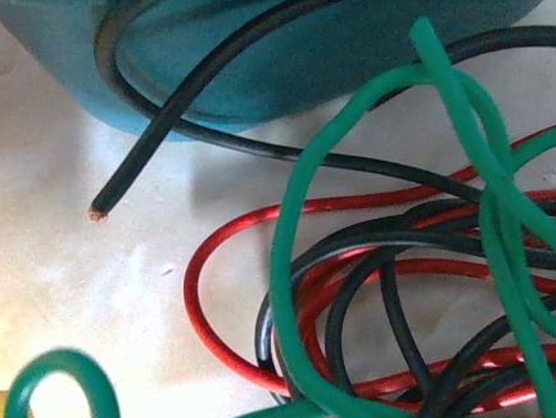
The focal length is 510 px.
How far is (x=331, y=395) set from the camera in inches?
2.80

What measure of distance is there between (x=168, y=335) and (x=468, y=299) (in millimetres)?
69

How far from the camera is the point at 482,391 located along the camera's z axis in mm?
87

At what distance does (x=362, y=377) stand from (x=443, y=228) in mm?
36

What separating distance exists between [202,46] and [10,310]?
8.0cm

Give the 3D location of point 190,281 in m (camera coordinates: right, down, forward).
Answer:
(-0.020, 0.016, 0.115)

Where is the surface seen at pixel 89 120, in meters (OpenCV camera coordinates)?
(-0.052, -0.024, 0.141)

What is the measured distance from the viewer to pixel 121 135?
5.45 inches

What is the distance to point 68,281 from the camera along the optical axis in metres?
0.12

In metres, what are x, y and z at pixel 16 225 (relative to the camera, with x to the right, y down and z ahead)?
(-0.068, 0.004, 0.130)

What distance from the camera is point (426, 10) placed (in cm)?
10.8

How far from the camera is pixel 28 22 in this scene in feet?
0.27

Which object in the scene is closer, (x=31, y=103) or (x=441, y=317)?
(x=441, y=317)

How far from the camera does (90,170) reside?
0.14m

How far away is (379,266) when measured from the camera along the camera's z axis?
0.343ft

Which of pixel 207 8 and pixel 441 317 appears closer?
pixel 207 8

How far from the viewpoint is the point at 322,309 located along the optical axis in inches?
4.21

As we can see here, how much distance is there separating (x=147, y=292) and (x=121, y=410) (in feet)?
0.09

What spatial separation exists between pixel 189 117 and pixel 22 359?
0.07 meters

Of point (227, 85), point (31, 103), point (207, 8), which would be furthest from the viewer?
point (31, 103)

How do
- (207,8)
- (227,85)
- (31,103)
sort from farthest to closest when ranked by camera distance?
(31,103) → (227,85) → (207,8)

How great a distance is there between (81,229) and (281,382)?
64mm
